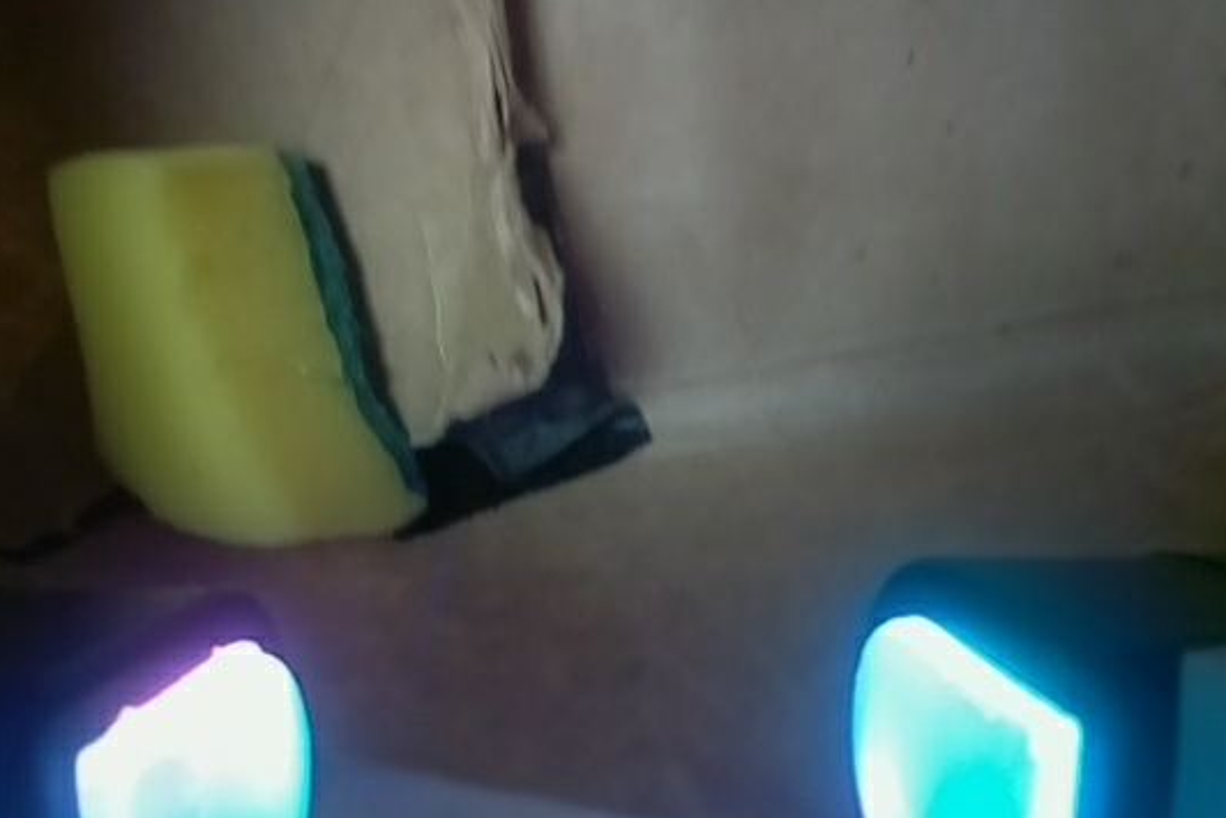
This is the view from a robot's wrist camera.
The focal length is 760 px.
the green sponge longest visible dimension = 5.9 centimeters
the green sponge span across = 4.2 centimeters
